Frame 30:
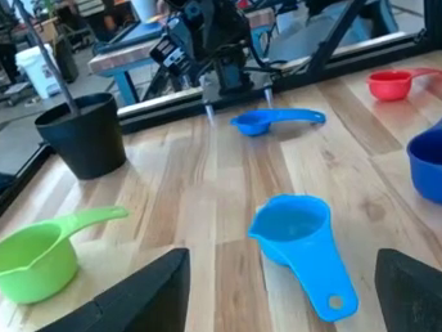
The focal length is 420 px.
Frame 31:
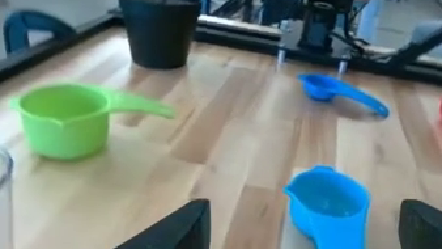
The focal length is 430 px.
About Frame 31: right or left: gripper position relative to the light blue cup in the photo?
left
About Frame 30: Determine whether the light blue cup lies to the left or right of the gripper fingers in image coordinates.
right
